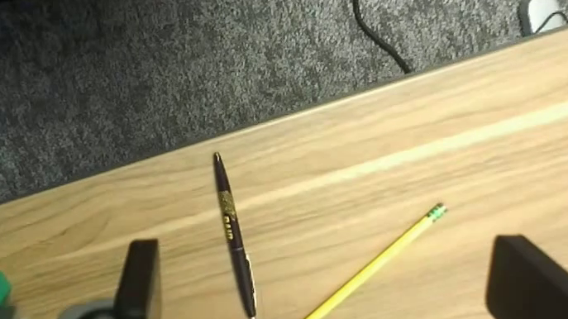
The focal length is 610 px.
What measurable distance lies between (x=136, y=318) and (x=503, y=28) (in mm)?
1247

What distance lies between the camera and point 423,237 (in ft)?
1.51

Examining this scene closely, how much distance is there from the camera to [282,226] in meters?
0.45

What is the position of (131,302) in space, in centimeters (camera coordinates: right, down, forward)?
(-3.1, 2.9, 12.0)

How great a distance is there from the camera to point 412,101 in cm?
44.2

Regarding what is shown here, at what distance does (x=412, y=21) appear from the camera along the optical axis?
122.1 cm

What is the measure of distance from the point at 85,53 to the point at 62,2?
3.99 inches

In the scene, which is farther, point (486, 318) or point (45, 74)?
point (45, 74)

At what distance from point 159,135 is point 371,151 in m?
0.83

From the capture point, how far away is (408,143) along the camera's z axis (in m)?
0.45

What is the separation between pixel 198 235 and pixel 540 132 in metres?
0.26

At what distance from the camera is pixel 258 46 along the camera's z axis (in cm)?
119.8

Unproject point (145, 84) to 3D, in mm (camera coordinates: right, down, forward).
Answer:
(-275, -148, 1189)

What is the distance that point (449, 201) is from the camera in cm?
45.7

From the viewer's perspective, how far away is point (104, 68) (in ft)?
3.85

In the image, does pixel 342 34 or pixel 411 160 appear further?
pixel 342 34

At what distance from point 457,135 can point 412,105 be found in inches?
1.57

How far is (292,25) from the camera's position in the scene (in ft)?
3.93

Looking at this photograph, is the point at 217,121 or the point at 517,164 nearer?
the point at 517,164

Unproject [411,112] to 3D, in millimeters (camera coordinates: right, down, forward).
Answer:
(88, -32, 443)

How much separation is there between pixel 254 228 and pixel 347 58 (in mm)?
828
